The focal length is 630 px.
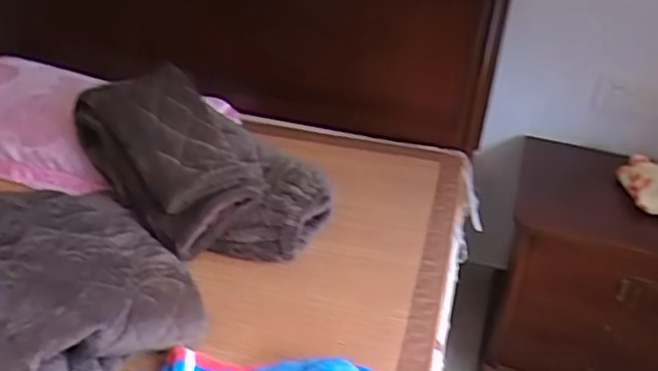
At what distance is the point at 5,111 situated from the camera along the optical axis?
142.1cm

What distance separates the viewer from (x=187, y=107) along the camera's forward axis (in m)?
1.229

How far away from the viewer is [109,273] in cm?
95.7

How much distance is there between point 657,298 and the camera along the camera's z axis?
1.315 metres

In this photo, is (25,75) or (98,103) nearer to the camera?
(98,103)

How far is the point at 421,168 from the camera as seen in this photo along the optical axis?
1.383 meters

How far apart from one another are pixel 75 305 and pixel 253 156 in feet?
1.726

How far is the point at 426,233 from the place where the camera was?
119.8cm

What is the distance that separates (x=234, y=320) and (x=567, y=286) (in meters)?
0.697

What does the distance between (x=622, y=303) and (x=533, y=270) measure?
23.6 cm

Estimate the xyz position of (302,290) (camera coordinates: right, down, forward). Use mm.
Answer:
(-46, 179, 1075)

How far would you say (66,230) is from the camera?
106.3 centimetres

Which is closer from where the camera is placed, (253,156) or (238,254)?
(238,254)

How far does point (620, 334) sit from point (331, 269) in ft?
2.229

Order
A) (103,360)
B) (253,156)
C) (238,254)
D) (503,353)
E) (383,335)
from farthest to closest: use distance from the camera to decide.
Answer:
1. (503,353)
2. (253,156)
3. (238,254)
4. (383,335)
5. (103,360)

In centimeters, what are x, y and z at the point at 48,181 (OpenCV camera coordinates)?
(-59.6, -0.9, 133.7)

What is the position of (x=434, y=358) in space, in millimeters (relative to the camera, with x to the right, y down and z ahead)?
(164, 269, 980)

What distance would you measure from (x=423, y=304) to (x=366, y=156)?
1.536ft

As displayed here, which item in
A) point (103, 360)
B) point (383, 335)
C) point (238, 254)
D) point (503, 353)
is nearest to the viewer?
point (103, 360)

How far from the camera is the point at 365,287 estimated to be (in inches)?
42.93

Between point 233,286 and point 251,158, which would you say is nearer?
point 233,286

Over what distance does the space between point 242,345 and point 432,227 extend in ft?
1.478

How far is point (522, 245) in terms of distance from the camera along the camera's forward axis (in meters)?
1.194
